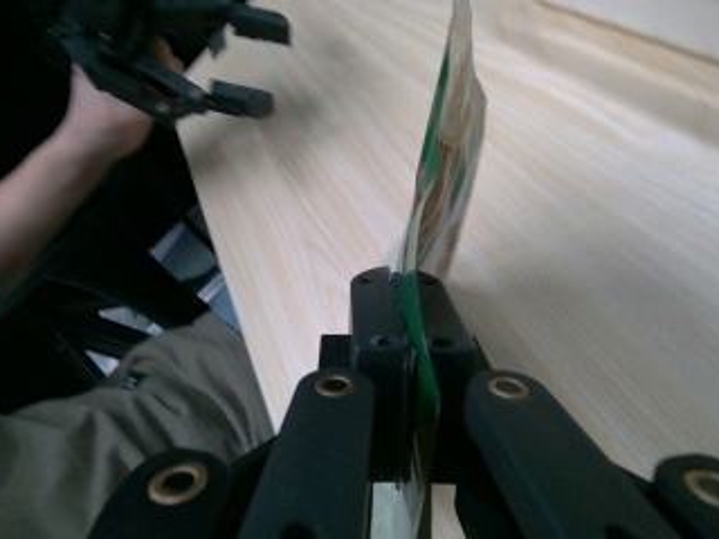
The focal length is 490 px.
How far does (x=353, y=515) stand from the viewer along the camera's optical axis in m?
0.049

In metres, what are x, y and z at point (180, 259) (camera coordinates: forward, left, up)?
(1.705, 0.631, 0.036)

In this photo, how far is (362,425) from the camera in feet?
0.206

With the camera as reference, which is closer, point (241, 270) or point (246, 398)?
point (241, 270)

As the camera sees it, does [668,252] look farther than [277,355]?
No

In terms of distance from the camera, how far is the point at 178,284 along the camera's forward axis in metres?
0.590

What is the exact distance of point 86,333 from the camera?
56.73 inches

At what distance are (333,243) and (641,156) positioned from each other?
0.166 meters

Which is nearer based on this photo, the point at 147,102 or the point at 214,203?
the point at 147,102

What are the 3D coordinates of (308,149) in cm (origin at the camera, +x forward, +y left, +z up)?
(35.7, 3.7, 8.8)

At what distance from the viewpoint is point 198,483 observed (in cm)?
5.4

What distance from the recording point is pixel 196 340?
45.5 centimetres

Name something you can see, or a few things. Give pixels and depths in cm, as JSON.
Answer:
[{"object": "pouch", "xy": [443, 144], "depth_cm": 10.8}]

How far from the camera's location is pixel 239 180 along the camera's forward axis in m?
0.397

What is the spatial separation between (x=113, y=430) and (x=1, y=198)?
0.794 feet

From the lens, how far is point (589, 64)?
0.245m

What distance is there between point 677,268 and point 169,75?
0.969 feet

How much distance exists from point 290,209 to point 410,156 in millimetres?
95
